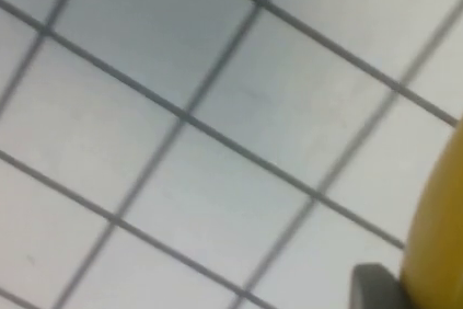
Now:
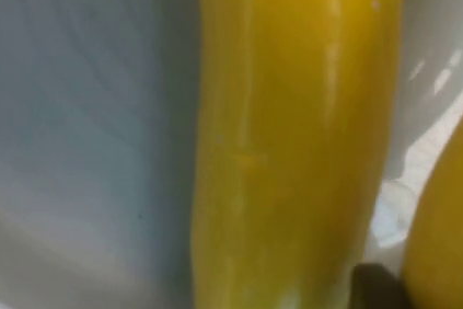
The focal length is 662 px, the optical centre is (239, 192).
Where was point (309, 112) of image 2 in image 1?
out of view
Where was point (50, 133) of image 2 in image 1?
out of view
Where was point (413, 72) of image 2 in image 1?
out of view
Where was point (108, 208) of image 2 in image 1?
out of view
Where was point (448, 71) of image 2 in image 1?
out of view
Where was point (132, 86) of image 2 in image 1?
out of view
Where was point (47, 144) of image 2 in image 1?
out of view
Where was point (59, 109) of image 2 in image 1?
out of view
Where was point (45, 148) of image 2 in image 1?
out of view
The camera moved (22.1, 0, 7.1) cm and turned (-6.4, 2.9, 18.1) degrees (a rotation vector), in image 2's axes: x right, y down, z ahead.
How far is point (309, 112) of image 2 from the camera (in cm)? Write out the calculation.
In image 1: out of view, so can't triangulate
Depth by eye ≈ 11.6 cm
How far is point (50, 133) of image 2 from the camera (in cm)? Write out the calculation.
In image 1: out of view, so can't triangulate
Depth by eye ≈ 15.5 cm
